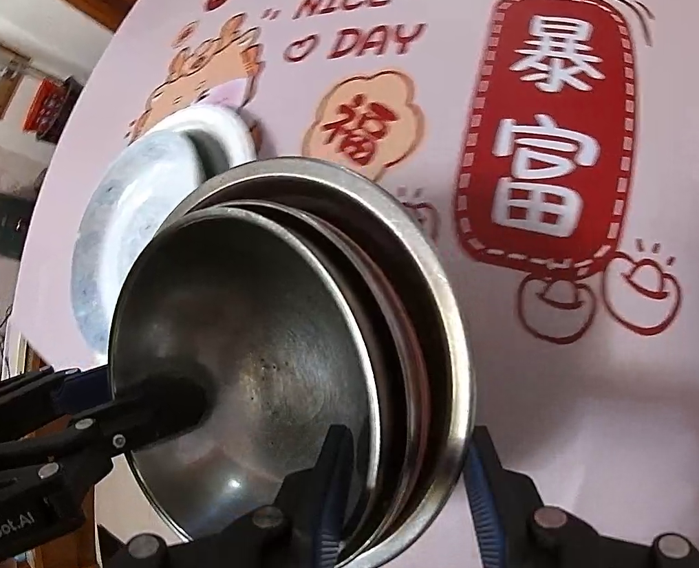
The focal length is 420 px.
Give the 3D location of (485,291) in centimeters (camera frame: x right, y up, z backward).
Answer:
(6.7, -0.3, -20.0)

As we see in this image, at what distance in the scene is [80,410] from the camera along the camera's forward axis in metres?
0.154

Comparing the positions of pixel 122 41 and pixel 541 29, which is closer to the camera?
pixel 541 29

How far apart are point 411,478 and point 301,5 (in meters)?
0.381

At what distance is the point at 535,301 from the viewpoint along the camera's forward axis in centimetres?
18.8

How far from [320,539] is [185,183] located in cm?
28.0

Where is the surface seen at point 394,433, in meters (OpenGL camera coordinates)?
(0.011, -0.039, -0.104)

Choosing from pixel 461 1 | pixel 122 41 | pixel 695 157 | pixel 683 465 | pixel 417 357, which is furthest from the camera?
pixel 122 41

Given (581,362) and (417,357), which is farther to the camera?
(581,362)

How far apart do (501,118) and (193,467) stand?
0.230m

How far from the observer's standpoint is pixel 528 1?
0.224m

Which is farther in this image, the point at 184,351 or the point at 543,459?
the point at 543,459

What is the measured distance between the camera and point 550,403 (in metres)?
0.175

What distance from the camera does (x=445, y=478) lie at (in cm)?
10.6

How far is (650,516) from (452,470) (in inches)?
5.14

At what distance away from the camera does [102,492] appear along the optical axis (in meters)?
1.403

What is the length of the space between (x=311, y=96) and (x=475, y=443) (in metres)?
0.261

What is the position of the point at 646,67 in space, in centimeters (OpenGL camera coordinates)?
(16.9, 13.7, -18.0)

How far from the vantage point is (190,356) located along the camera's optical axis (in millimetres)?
148

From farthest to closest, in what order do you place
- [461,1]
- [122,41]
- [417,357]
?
[122,41] → [461,1] → [417,357]

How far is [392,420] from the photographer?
10.4 cm

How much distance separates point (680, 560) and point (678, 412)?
13.4 centimetres

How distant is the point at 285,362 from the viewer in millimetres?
138
